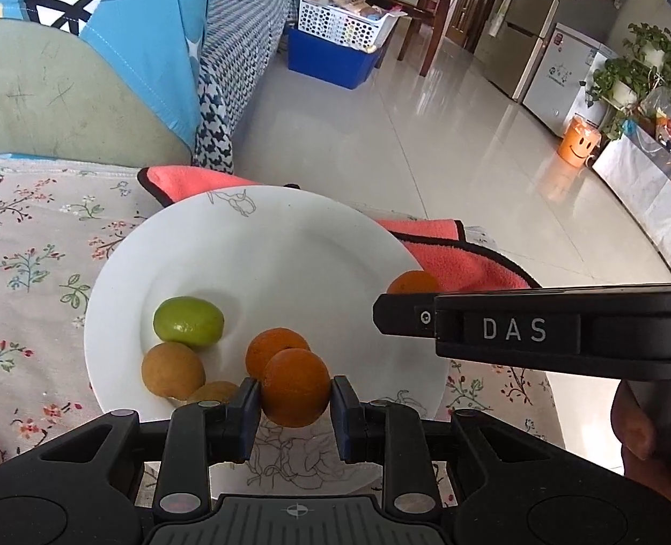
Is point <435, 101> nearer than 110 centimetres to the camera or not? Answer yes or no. no
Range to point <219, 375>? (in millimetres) 194 millimetres
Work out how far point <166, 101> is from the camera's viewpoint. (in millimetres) 292 millimetres
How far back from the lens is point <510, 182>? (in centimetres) 139.2 centimetres
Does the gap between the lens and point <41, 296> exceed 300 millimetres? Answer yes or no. no
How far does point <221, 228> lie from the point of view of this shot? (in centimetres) 25.2 centimetres
